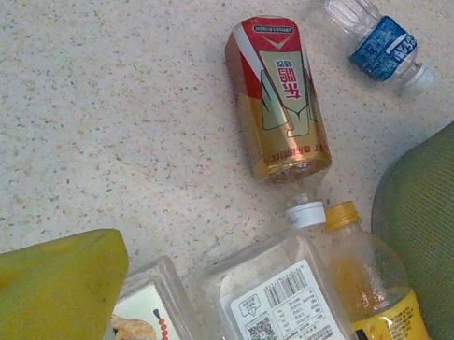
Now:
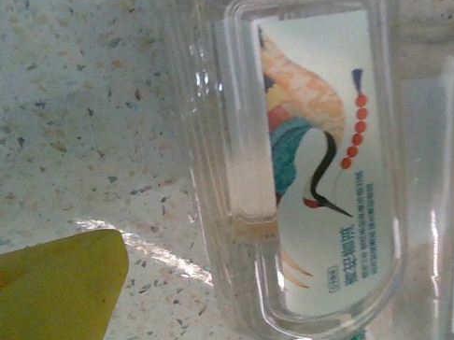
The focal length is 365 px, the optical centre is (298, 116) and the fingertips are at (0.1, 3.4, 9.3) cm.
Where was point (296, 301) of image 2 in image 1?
out of view
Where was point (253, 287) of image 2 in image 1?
out of view
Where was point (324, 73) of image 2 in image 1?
[140, 317]
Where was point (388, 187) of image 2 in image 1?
out of view
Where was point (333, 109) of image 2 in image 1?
[148, 330]
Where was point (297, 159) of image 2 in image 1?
out of view
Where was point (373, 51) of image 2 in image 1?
[162, 298]
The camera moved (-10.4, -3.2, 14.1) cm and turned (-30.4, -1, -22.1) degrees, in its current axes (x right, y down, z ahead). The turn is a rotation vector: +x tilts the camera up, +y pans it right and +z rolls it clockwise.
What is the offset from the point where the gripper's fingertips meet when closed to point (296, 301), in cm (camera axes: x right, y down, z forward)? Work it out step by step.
In image 1: out of view, so can't triangulate
Depth ≈ 9.3 cm
Right of the camera = (x - centre x) * depth / focal length = (296 - 298) * 9.3 / 365 = -0.1 cm
Down from the camera = (y - centre y) * depth / focal length = (301 - 116) * 9.3 / 365 = 4.7 cm
From the fingertips = (right, down, depth) - fingertips = (-0.1, 4.7, 9.3) - (0.1, 3.4, 9.3) = (-0.2, 1.3, 0.0) cm
Would the fingertips close on that exact spot? maybe
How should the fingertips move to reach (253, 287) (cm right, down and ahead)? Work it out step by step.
In image 1: out of view, so can't triangulate
Depth ≈ 9.3 cm
Right of the camera = (x - centre x) * depth / focal length = (253 - 298) * 9.3 / 365 = -1.1 cm
Down from the camera = (y - centre y) * depth / focal length = (287 - 116) * 9.3 / 365 = 4.4 cm
From the fingertips = (right, down, depth) - fingertips = (-1.1, 4.4, 9.3) - (0.1, 3.4, 9.3) = (-1.2, 1.0, 0.0) cm
Would the fingertips close on that exact spot? yes
